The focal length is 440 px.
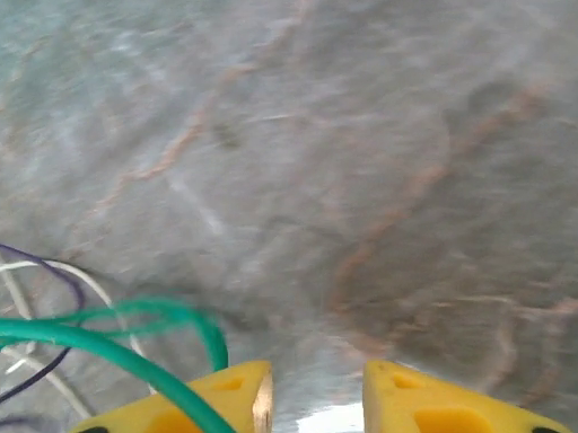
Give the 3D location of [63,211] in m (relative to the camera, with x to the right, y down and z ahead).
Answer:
(-0.071, -0.002, 0.143)

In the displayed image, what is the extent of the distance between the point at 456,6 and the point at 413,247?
0.05m

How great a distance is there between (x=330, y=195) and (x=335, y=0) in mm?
43

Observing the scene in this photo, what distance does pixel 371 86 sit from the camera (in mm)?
94

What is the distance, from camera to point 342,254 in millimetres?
103

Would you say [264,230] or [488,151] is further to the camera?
[264,230]

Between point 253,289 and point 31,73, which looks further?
point 31,73

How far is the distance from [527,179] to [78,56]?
123 mm

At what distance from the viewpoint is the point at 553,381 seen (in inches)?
3.41

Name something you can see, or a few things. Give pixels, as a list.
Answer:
- green cable (42, 329)

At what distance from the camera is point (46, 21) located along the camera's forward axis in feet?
0.43

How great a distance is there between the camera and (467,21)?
0.08 meters

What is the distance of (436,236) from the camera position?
0.304ft

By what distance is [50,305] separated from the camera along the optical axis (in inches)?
6.04

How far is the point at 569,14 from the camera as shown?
0.249ft

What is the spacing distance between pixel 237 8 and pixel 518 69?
0.211ft

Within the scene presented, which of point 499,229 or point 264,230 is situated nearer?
point 499,229

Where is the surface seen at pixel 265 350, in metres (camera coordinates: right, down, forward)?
(-0.006, 0.035, 0.117)
